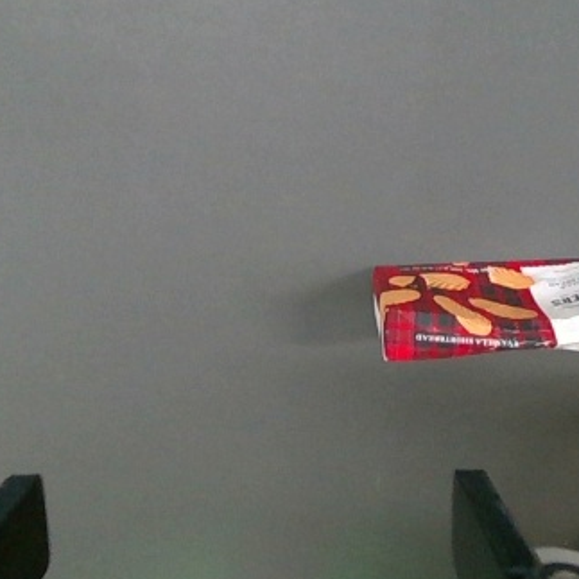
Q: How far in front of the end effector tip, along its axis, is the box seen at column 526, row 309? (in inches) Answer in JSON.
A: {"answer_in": 13.8}
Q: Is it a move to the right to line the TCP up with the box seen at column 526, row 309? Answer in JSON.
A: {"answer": true}
